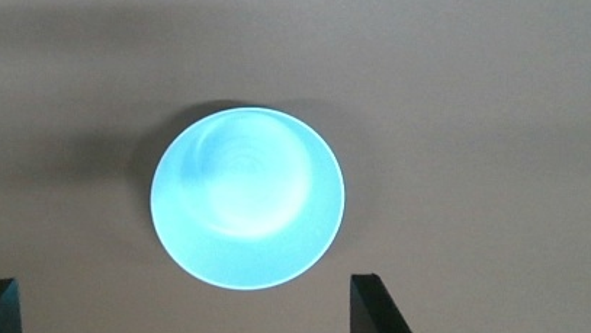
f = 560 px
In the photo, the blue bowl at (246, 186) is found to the right of the gripper.
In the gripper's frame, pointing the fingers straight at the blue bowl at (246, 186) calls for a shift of 29 mm to the right and 38 mm down.
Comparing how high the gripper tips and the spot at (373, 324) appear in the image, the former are higher.
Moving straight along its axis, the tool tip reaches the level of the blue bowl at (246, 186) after 223 mm.
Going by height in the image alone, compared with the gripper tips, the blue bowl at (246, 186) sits higher.
